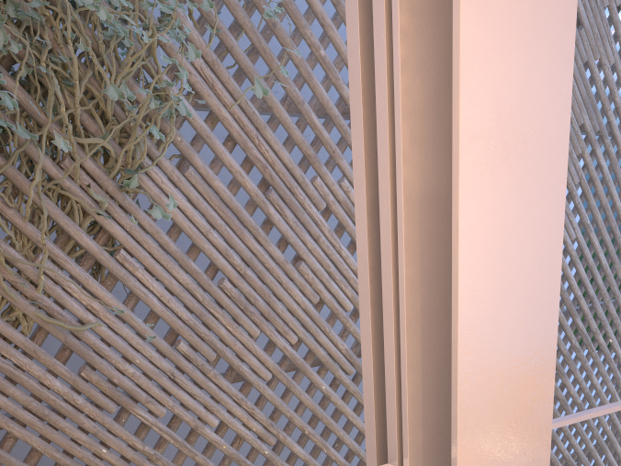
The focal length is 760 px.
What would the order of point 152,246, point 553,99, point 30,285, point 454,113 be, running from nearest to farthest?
point 454,113 → point 553,99 → point 30,285 → point 152,246

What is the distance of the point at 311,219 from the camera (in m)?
2.72

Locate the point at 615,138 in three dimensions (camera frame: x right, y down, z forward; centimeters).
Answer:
(139, -41, 389)

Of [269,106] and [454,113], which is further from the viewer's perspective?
[269,106]

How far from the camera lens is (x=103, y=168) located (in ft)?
7.44

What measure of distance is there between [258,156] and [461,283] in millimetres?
1847

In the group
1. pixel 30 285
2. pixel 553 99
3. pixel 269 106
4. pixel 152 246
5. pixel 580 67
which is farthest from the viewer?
pixel 580 67

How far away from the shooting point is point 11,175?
2100mm

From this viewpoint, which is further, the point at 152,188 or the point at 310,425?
the point at 310,425

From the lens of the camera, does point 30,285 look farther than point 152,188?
No

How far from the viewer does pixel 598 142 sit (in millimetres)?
3905

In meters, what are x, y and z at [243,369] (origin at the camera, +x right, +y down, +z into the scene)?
(-0.22, 0.40, 2.49)

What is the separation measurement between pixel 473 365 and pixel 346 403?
2123 mm

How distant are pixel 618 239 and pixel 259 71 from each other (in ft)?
6.10

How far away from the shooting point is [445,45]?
33.7 inches

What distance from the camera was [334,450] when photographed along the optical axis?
2.73m

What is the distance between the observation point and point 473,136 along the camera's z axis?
77cm

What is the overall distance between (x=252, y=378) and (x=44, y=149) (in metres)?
0.84

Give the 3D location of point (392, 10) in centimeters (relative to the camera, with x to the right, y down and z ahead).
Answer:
(8, -18, 83)

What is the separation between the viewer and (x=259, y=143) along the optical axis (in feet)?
8.46

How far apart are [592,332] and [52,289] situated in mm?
2718

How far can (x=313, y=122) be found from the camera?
8.92ft

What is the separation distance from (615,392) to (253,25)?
262 cm
